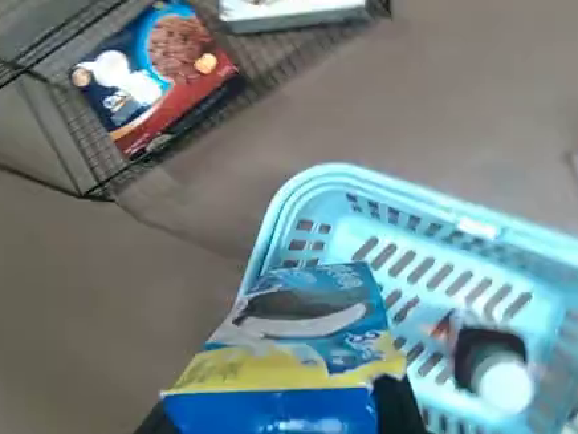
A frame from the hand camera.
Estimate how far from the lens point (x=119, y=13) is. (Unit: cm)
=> 64.7
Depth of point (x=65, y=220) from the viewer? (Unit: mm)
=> 656
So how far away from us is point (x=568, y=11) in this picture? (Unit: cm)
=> 53.3
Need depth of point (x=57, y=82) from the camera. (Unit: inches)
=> 26.1
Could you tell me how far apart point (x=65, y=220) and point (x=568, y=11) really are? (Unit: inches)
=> 24.9
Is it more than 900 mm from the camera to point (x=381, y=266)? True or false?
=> False
